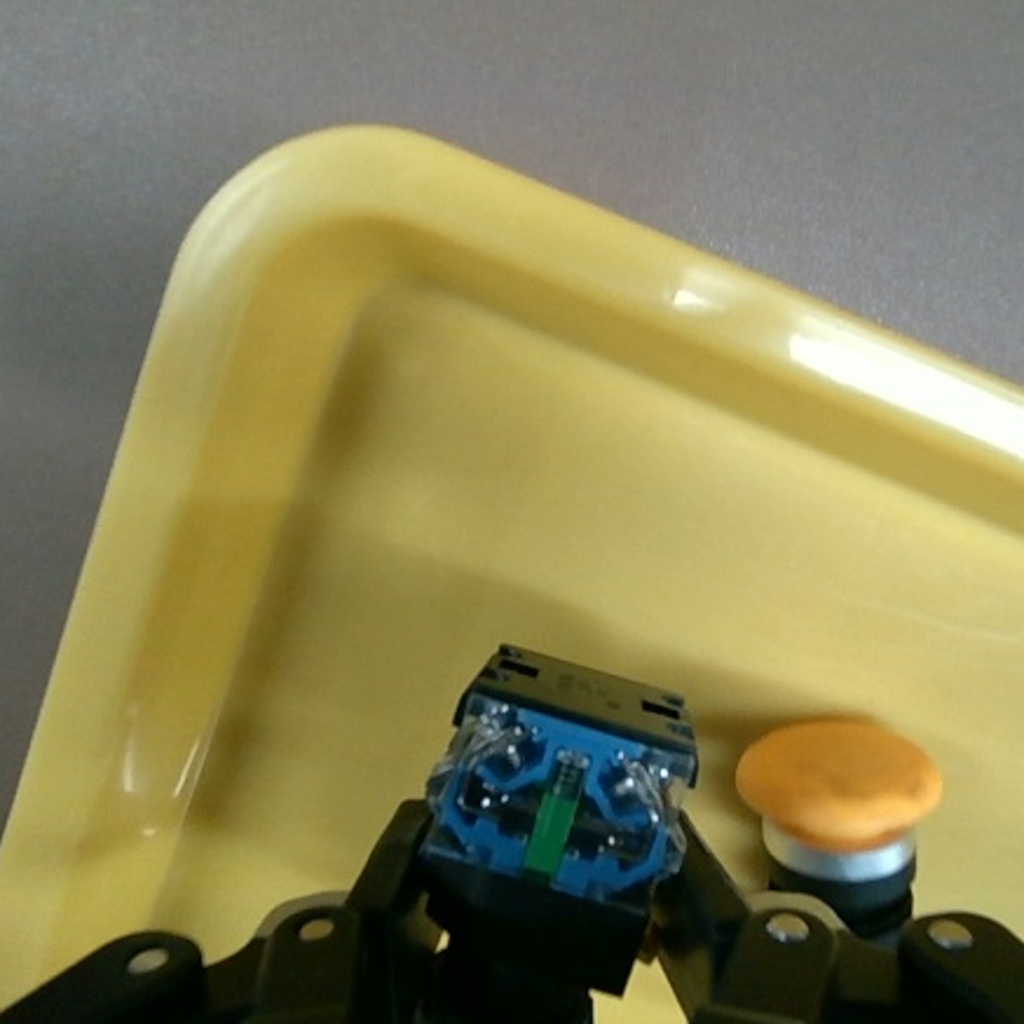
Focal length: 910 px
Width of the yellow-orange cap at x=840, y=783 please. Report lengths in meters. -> 0.032 meters, roughly.
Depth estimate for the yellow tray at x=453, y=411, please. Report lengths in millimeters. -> That's 184 millimeters.
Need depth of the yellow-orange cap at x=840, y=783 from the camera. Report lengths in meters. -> 0.169 meters or so.
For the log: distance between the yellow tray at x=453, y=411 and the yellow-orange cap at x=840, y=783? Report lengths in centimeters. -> Close to 10.5 centimeters.
